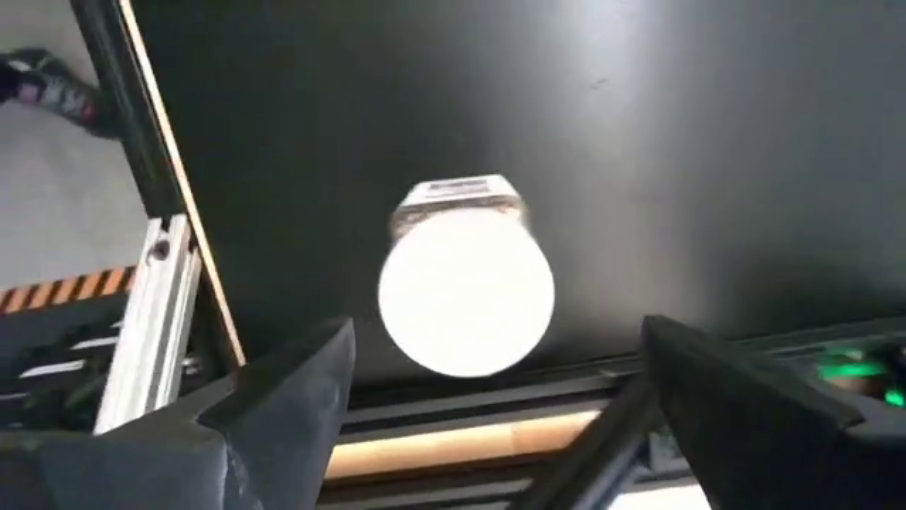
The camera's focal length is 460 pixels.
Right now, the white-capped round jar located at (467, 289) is 1 inch from the gripper tips.
